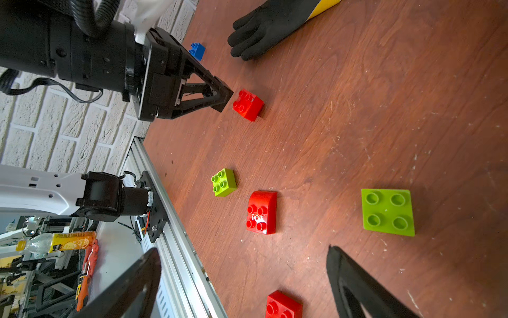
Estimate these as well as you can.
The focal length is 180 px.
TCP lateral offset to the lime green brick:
Right 111 mm
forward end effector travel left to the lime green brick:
45 mm
